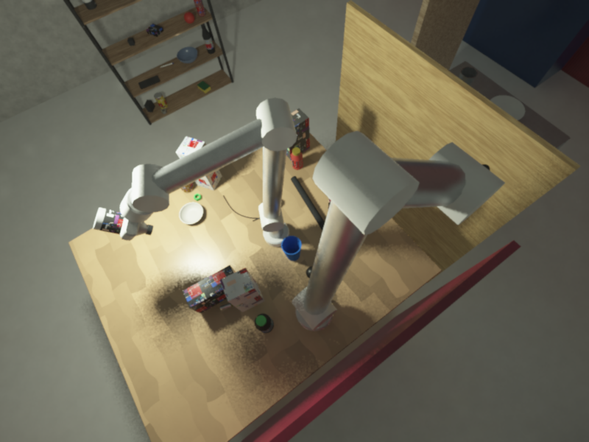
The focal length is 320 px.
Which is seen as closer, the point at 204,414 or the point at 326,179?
the point at 326,179

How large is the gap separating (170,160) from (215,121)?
0.472 metres

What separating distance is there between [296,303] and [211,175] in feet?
1.940

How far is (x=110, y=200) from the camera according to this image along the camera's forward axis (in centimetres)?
230.2

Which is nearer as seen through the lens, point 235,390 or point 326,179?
point 326,179

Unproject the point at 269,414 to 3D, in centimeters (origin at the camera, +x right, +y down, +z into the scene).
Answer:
(-13.4, 102.1, 167.7)

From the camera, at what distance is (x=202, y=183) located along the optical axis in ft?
4.042

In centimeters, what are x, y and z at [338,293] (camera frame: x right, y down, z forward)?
(14.6, 24.2, 106.0)

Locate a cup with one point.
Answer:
(291, 247)

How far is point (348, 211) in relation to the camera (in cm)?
39.6

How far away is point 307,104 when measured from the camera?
2.562 m

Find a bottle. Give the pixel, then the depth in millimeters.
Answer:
(297, 158), 1210 millimeters

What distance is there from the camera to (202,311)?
1.059 meters

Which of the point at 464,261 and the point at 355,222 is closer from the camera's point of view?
the point at 355,222

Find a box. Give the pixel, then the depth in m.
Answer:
(241,290), 0.890 m

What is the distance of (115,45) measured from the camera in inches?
84.91

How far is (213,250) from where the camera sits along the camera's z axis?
45.39 inches

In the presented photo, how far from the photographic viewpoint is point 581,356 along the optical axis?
66.75 inches

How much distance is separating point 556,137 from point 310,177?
47.79 inches

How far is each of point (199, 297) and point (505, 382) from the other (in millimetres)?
1677
